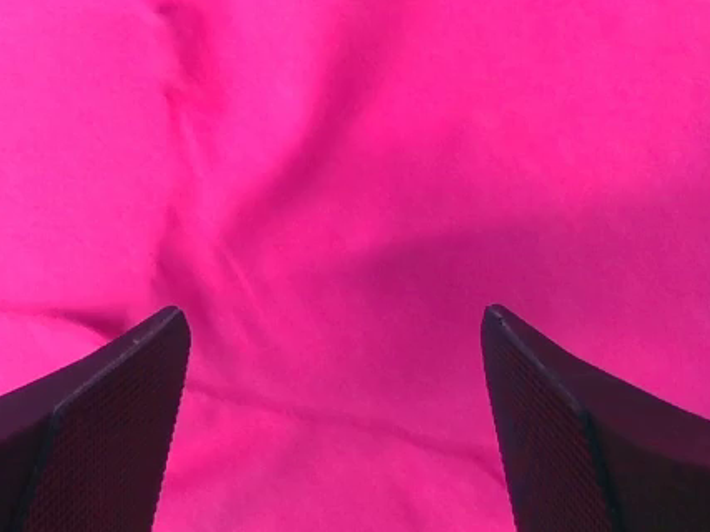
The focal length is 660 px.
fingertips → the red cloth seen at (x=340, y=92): 81 millimetres
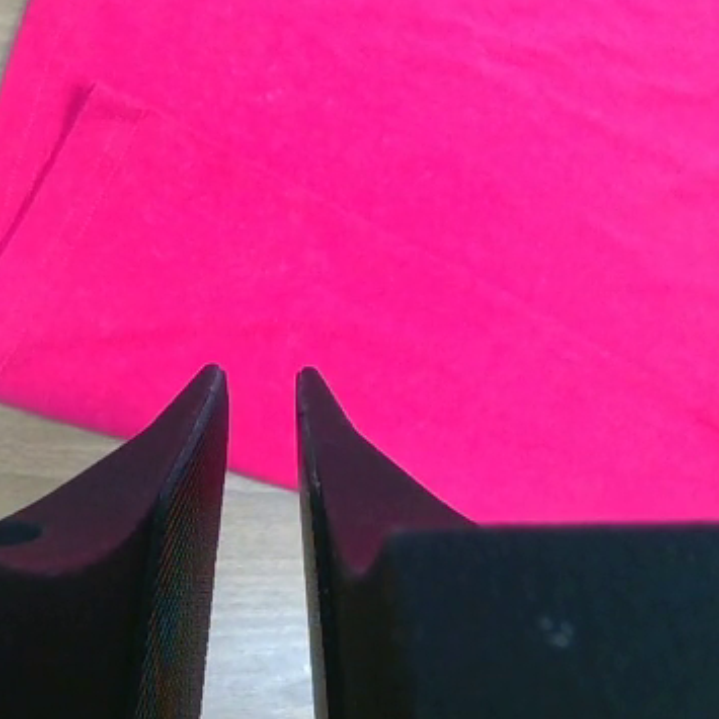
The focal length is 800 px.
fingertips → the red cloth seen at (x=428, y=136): 252 millimetres
